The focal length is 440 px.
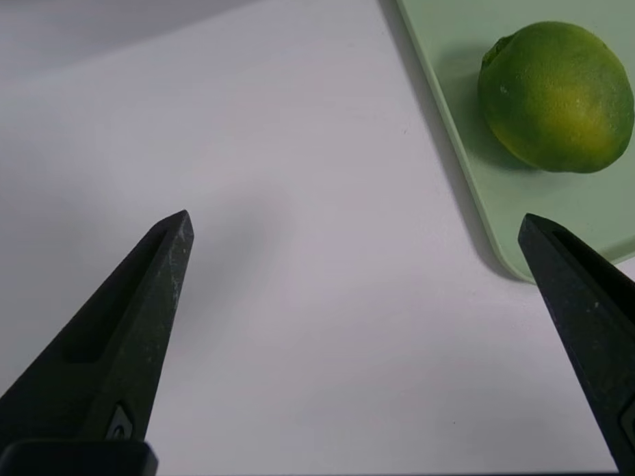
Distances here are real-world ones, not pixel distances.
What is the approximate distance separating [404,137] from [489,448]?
0.191 metres

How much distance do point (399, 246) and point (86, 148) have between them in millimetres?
191

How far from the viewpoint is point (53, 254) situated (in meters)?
0.251

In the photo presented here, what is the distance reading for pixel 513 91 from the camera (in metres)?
0.216

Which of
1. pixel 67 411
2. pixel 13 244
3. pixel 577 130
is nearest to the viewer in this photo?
pixel 67 411

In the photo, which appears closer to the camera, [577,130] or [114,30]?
[577,130]

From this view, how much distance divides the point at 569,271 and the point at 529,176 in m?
0.187

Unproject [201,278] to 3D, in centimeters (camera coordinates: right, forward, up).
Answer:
(-6.7, 25.5, -2.3)

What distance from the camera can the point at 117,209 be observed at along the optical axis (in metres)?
0.254

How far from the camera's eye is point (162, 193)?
25.6 cm

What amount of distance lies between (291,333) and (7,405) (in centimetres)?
19.4

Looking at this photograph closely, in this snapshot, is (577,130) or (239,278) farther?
(239,278)

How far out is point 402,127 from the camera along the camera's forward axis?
26.5 centimetres

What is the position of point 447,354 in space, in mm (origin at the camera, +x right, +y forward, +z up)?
(77, 259, -69)

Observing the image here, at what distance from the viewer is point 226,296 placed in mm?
254

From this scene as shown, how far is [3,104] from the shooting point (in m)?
0.254

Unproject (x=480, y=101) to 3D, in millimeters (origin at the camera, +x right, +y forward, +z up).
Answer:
(90, 241, 75)

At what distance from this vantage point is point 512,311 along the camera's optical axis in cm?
26.2

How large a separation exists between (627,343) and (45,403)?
0.099 m

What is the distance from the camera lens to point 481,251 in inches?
10.36

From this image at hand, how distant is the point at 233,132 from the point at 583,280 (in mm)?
210

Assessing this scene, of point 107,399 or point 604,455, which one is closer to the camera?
point 107,399

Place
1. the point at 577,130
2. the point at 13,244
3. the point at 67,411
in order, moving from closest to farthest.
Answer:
the point at 67,411 → the point at 577,130 → the point at 13,244
